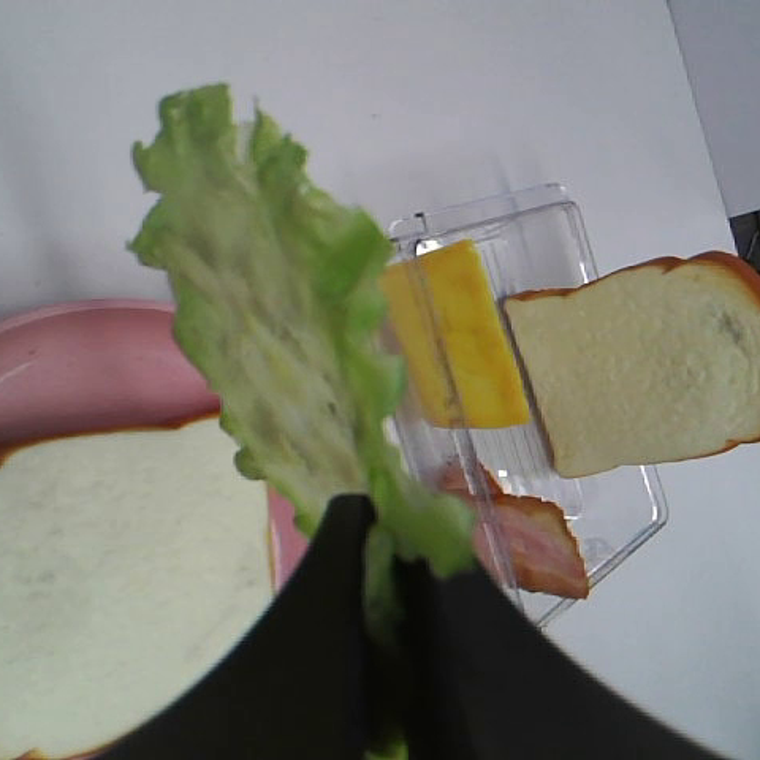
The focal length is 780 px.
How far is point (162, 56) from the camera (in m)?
0.334
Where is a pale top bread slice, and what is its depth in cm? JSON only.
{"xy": [659, 363], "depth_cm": 39.1}
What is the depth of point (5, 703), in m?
0.238
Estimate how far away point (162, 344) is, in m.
0.293
